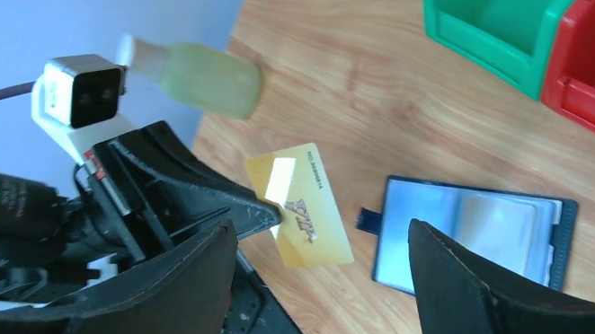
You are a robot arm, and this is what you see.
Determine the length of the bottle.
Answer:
~18.7 centimeters
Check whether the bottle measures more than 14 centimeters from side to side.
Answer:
no
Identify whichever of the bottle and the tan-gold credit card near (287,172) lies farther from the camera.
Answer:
the bottle
